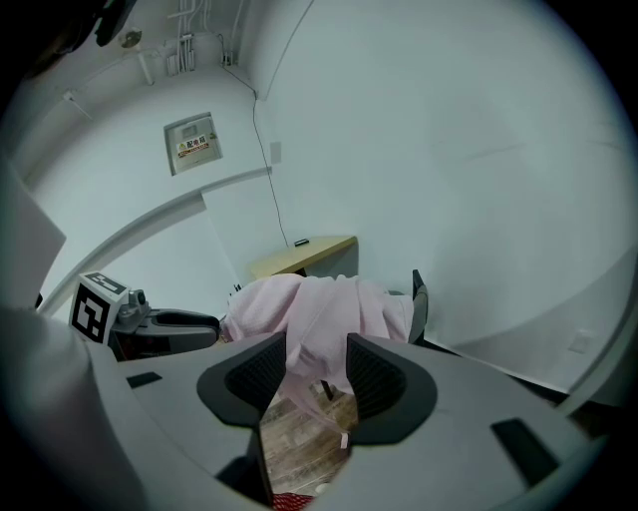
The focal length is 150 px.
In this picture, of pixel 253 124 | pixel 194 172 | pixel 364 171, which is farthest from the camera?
pixel 253 124

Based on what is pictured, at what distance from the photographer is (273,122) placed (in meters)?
1.001

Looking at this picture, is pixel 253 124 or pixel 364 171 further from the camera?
pixel 253 124

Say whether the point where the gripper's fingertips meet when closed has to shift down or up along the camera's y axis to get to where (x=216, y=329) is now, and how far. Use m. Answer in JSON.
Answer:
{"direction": "down", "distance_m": 0.059}

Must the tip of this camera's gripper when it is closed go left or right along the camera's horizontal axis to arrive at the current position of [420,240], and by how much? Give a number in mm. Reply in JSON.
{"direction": "right", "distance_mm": 439}

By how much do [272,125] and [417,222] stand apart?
4.477 ft

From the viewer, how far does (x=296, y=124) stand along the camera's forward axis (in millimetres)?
826

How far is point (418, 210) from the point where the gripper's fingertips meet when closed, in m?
0.622

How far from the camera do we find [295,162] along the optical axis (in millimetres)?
1018

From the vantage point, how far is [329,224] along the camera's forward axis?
1.016 m

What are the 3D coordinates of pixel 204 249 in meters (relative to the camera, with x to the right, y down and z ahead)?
(-0.984, -0.054, 1.117)

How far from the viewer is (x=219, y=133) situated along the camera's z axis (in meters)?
0.940

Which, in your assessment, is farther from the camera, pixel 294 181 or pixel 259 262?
pixel 294 181

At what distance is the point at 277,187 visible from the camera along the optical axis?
4.226 feet

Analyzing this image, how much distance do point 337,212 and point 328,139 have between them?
429mm

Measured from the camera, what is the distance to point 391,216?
24.93 inches

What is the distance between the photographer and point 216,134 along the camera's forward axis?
3.074 feet

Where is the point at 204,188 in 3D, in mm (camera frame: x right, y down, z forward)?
(-924, -547, 987)

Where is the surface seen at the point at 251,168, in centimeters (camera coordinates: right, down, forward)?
(-57.1, -74.9, 111.8)

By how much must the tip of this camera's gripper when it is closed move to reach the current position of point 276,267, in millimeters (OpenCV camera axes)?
(-200, 11, 621)

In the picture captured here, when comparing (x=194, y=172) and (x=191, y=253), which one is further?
(x=191, y=253)

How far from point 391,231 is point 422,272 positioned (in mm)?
244

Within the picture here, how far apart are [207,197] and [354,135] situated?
1164 millimetres

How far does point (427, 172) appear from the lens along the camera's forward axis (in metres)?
0.422

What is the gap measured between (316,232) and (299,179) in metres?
0.434

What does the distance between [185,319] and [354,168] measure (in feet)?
2.716

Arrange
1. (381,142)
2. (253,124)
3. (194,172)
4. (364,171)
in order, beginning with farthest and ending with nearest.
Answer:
(253,124), (194,172), (364,171), (381,142)
